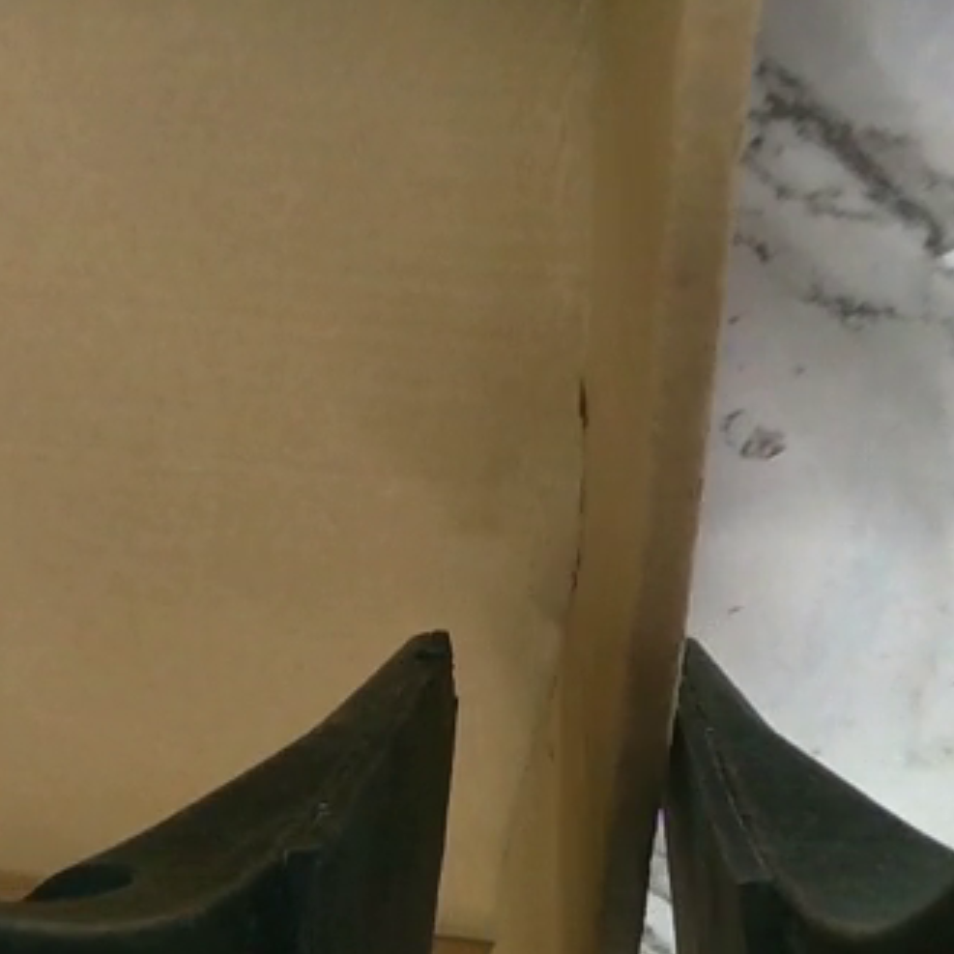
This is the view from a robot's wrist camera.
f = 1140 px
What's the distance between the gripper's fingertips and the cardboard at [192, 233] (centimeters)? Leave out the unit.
7.3
